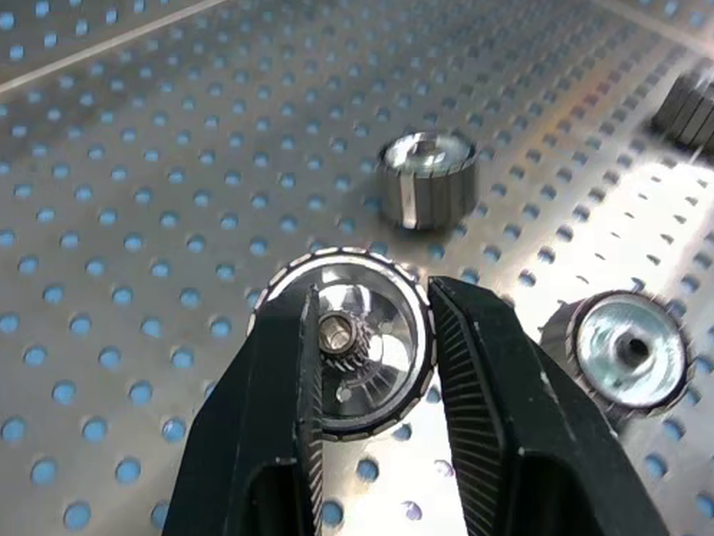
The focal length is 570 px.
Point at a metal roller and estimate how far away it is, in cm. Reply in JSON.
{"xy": [428, 186], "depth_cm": 21.4}
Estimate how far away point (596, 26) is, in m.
0.349
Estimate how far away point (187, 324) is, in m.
0.188
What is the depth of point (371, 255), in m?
0.110
